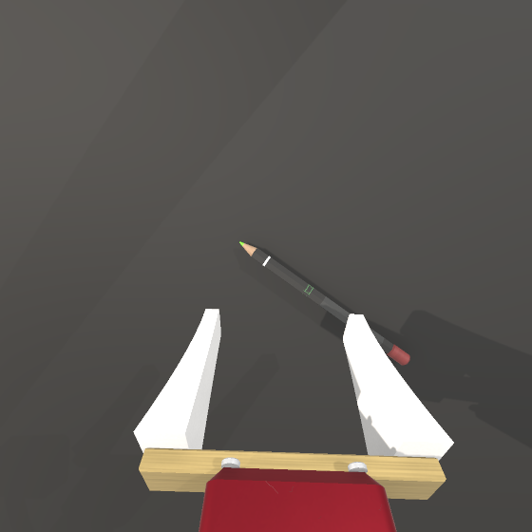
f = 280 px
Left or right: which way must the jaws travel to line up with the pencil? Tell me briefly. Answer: Easy: right.
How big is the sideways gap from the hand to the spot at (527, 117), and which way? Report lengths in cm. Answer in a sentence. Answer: That's 9.7cm to the right.
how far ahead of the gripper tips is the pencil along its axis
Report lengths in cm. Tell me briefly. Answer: 2.8cm from the fingertips.
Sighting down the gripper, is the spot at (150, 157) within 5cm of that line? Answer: no
